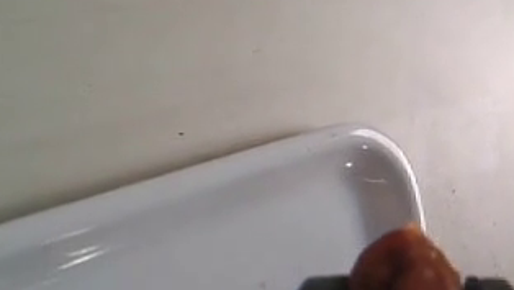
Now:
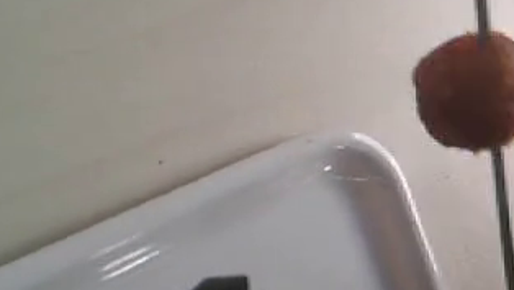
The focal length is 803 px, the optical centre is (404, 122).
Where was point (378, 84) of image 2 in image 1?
[401, 87]
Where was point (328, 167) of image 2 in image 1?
[348, 165]
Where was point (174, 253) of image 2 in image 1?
[182, 231]
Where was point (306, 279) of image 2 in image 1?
[307, 276]
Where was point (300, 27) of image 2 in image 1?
[334, 16]
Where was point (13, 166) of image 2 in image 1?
[34, 116]
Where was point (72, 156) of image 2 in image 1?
[95, 115]
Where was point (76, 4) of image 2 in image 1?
out of view
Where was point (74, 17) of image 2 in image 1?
out of view
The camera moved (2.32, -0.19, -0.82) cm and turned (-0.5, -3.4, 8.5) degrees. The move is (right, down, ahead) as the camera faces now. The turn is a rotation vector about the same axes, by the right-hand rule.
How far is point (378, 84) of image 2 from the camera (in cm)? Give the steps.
Same point in image 1: (401, 87)
Lens distortion: small
Without the rotation = (401, 87) rotated by (0.5, 3.4, -8.5) degrees = (443, 77)
Parallax in x = 443 − 378 = 65 px
Pixels from centre = 443 − 404 = 39 px
Depth = (focal length × move right − pixels from centre × move ahead) ÷ parallax = (803 × 2.32 − 39 × (-0.82)) ÷ 65 = (1862.96 − (-31.98)) ÷ 65 = 1894.94 ÷ 65 = 29.2 cm
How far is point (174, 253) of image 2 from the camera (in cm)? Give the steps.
Same point in image 1: (182, 231)
Lens distortion: small
Without the rotation = (182, 231) rotated by (0.5, 3.4, -8.5) degrees = (250, 250)
Parallax in x = 250 − 174 = 76 px
Pixels from centre = 250 − 404 = -154 px
Depth = (focal length × move right − pixels from centre × move ahead) ÷ parallax = (803 × 2.32 − (-154) × (-0.82)) ÷ 76 = (1862.96 − 126.28) ÷ 76 = 1736.68 ÷ 76 = 22.9 cm
